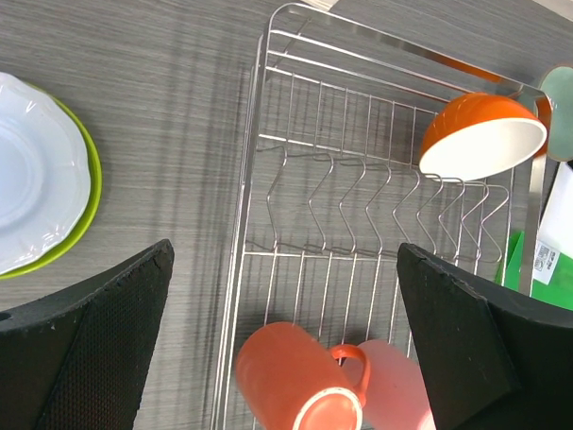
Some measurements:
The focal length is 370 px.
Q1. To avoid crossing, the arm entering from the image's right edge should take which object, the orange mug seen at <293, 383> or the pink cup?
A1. the pink cup

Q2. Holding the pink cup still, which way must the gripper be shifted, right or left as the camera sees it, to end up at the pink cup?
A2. right

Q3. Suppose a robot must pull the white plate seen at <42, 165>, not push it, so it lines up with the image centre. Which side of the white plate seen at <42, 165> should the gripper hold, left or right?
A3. right

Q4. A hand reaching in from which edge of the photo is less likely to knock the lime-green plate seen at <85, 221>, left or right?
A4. right

